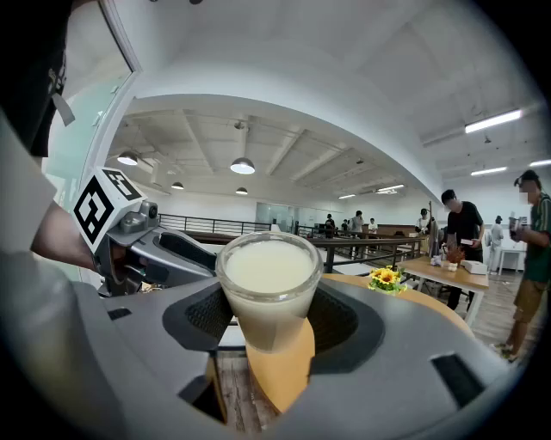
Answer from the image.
### Say whether the spot at pixel (285, 203) is located less than 10 metres from the camera that shot this.
Yes.

### depth of the spot at pixel (371, 201)
No need to be exact.
The spot at pixel (371, 201) has a depth from the camera of 5.5 metres.

### Camera-to-spot at pixel (245, 160) range? No need to be exact.
The distance between the lens and the spot at pixel (245, 160) is 2.4 metres.

### I wonder if the spot at pixel (387, 210) is further away from the camera than the cup @ (268, 284).
Yes.

### So how far is the spot at pixel (380, 225) from the spot at pixel (216, 314)? No need to be exact.
The 3D distance between the spot at pixel (380, 225) and the spot at pixel (216, 314) comes to 6.9 metres.

